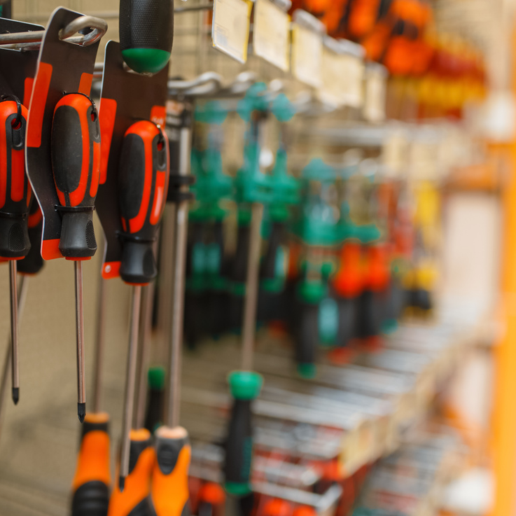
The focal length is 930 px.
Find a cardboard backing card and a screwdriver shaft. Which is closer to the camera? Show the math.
Cardboard backing card: pixel (44, 100), depth ≈ 53.2 cm
Screwdriver shaft: pixel (129, 384), depth ≈ 63.4 cm
Depths: 53.2 < 63.4
Closer: cardboard backing card
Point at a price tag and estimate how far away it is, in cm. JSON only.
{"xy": [307, 56], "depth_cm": 78.2}
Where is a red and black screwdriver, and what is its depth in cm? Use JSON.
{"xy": [75, 194], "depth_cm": 53.5}
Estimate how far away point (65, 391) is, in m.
0.995
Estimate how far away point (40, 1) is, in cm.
75.3
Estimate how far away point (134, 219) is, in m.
0.584
